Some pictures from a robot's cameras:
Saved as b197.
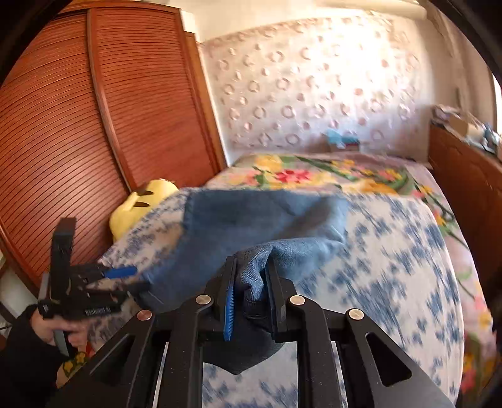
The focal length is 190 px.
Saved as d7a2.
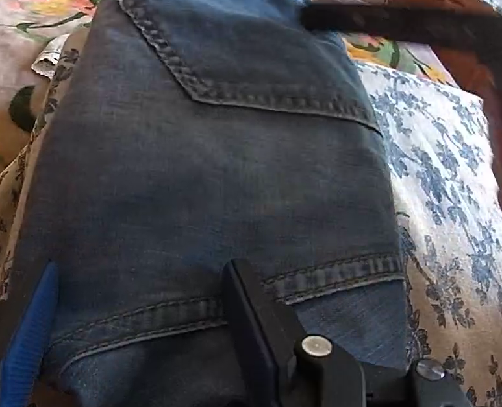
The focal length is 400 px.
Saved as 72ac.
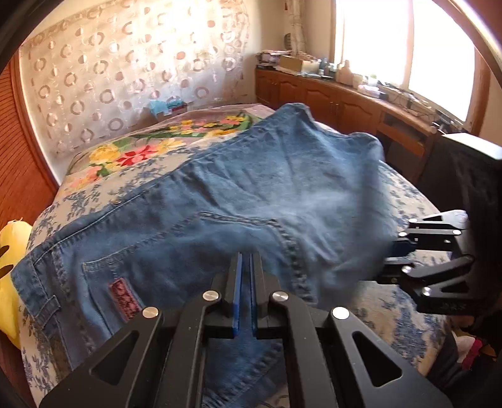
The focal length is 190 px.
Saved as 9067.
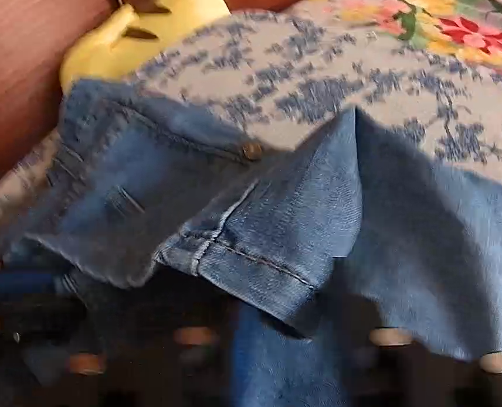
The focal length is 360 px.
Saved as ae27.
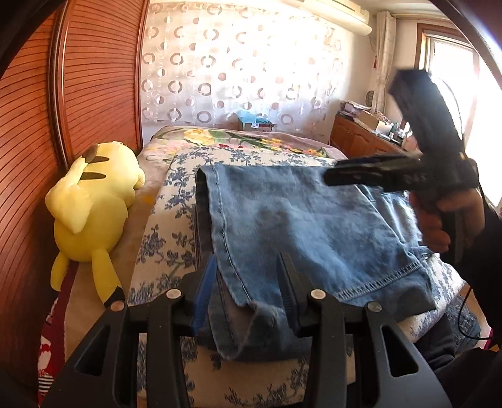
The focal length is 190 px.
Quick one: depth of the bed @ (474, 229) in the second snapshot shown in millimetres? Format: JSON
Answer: {"answer_mm": 237}
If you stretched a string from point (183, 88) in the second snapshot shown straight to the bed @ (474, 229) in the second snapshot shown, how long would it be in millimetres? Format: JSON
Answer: {"answer_mm": 208}
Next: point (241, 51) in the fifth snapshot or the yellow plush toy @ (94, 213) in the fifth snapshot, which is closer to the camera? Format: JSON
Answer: {"answer": "yellow plush toy @ (94, 213) in the fifth snapshot"}
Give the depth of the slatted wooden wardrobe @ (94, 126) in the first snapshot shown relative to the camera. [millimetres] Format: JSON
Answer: {"answer_mm": 593}
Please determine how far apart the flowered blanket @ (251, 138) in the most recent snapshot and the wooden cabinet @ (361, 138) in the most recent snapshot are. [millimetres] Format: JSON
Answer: {"answer_mm": 1202}
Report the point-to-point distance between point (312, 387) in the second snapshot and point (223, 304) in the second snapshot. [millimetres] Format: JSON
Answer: {"answer_mm": 38}
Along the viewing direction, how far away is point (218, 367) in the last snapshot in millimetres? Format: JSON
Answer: {"answer_mm": 116}
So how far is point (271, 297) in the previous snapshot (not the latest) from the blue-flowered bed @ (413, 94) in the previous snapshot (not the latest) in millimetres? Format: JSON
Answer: {"answer_mm": 215}
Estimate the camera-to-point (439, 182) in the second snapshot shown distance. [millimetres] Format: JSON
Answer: {"answer_mm": 252}
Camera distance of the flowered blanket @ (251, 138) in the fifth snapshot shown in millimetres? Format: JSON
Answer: {"answer_mm": 1273}
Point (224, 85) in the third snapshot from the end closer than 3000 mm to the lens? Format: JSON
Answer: {"answer": true}
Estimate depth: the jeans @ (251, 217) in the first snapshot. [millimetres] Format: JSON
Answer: {"answer_mm": 303}
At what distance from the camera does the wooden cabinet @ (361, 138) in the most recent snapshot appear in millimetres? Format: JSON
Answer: {"answer_mm": 1613}
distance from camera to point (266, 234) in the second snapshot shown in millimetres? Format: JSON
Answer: {"answer_mm": 123}
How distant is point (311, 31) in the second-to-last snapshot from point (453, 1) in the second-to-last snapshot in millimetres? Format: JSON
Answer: {"answer_mm": 839}
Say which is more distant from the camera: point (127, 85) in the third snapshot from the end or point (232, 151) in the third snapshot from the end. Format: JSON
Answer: {"answer": "point (127, 85) in the third snapshot from the end"}
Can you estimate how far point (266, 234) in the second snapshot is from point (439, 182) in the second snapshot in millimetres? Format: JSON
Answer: {"answer_mm": 181}
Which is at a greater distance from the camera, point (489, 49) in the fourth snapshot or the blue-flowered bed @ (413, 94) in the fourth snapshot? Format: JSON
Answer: {"answer": "point (489, 49) in the fourth snapshot"}
